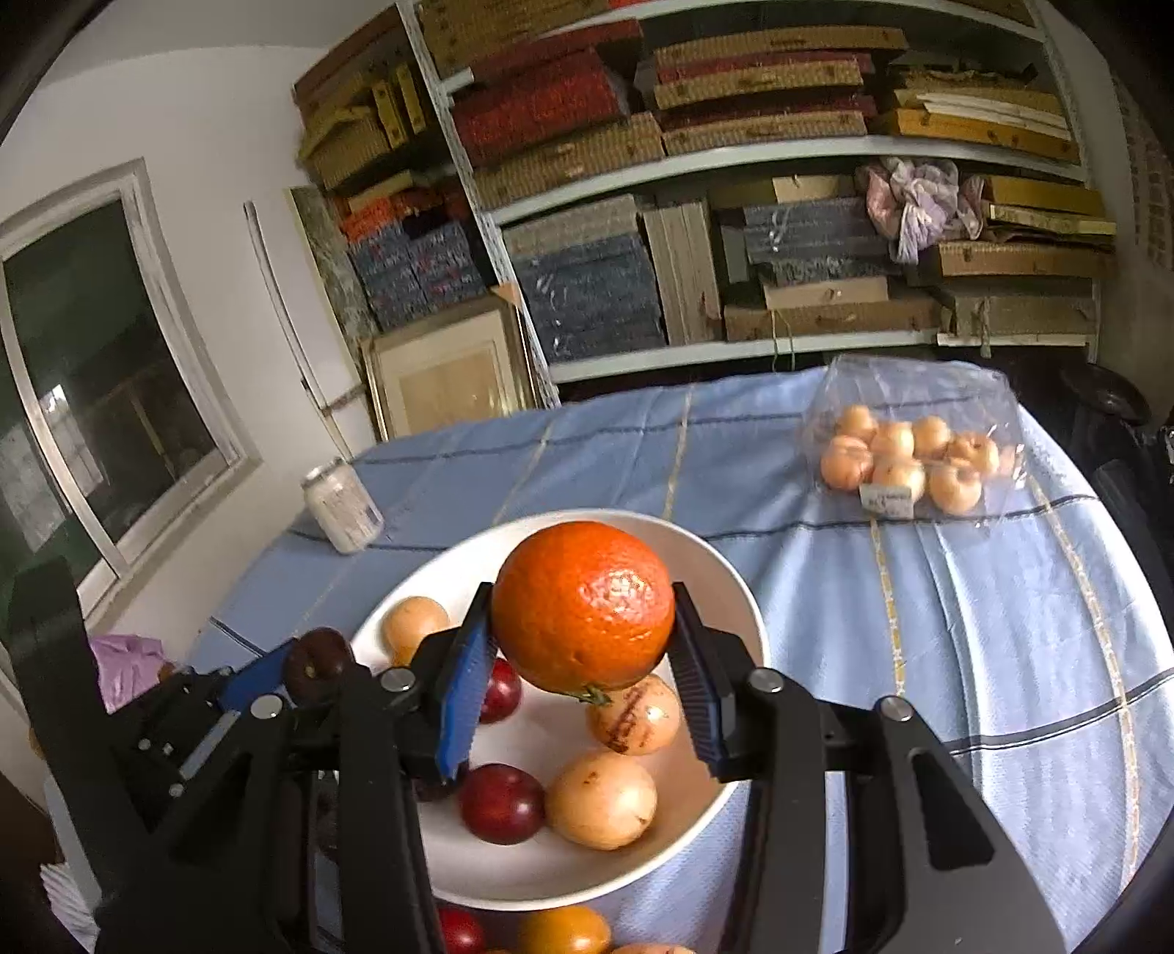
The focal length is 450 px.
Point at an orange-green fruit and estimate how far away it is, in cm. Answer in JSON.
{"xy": [580, 607], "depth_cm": 9.3}
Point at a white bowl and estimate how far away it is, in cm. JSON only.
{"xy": [706, 574], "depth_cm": 24.3}
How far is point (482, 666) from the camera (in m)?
0.094
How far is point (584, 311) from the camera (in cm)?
124.0
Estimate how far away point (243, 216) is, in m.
0.978
